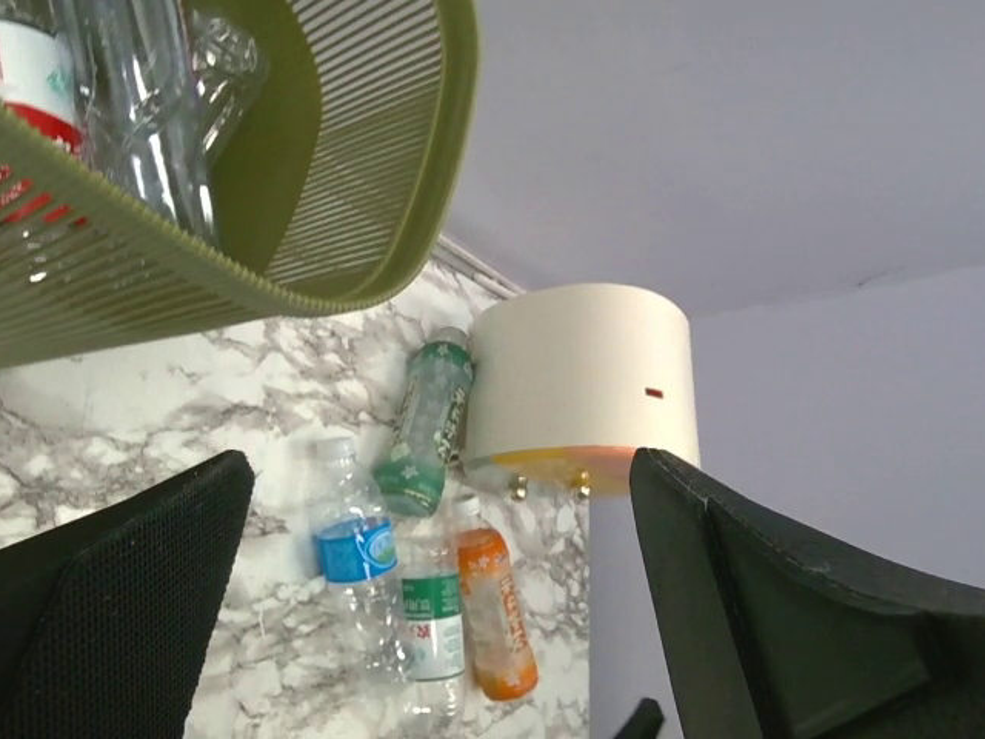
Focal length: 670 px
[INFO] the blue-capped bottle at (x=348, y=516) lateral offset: 9.6 cm to the left
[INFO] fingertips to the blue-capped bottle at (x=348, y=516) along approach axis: 19.4 cm
